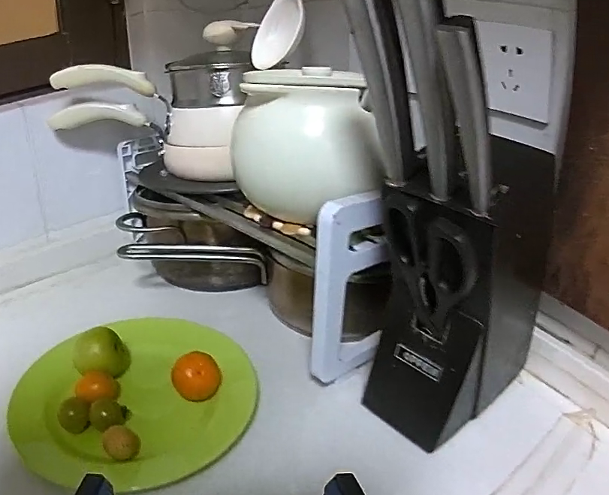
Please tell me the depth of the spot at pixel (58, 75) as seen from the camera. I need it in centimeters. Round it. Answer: 48 centimeters.
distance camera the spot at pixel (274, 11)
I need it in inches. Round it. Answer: 18 inches.
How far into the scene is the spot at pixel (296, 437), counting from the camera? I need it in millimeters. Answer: 346 millimeters.
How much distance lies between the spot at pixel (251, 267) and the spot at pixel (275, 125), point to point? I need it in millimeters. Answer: 230 millimeters.
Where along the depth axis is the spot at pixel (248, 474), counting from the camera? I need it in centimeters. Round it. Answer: 31 centimeters.
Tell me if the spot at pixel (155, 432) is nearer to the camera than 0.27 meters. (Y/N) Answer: N.
